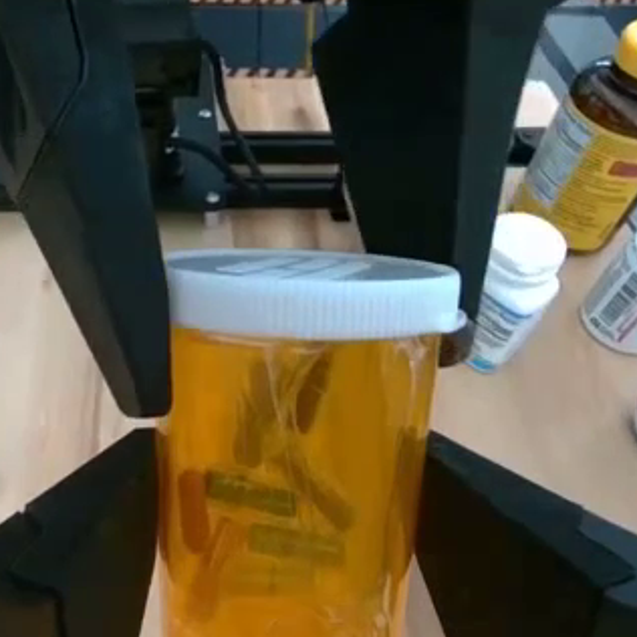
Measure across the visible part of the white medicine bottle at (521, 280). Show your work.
True span: about 8.2 cm
Endpoints: (506, 360), (535, 215)
Span in pixels = sqrt((535 - 506)^2 + (360 - 215)^2) = 148 px
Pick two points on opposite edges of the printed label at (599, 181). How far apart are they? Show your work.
True span: about 6.6 cm
Endpoints: (540, 145), (632, 202)
Span in pixels = sqrt((632 - 540)^2 + (202 - 145)^2) = 108 px
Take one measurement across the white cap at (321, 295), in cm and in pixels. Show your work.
True span: about 3.7 cm
Endpoints: (170, 295), (458, 295)
Span in pixels = 458 - 170 = 288 px
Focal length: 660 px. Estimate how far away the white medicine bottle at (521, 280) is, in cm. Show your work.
Depth = focal length * true span / span in pixels = 660 * 8.2 / 148 = 36.6 cm
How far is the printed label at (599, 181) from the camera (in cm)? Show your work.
Depth = focal length * true span / span in pixels = 660 * 6.6 / 108 = 40.3 cm
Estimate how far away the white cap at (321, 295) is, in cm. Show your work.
Depth = focal length * true span / span in pixels = 660 * 3.7 / 288 = 8.5 cm
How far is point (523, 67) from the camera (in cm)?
10.4
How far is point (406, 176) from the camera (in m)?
0.11
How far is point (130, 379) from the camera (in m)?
0.09
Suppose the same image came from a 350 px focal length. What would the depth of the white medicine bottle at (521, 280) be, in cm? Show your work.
Depth = focal length * true span / span in pixels = 350 * 8.2 / 148 = 19.4 cm
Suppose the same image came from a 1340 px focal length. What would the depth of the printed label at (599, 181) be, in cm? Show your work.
Depth = focal length * true span / span in pixels = 1340 * 6.6 / 108 = 81.9 cm
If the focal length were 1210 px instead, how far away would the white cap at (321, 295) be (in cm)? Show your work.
Depth = focal length * true span / span in pixels = 1210 * 3.7 / 288 = 15.5 cm
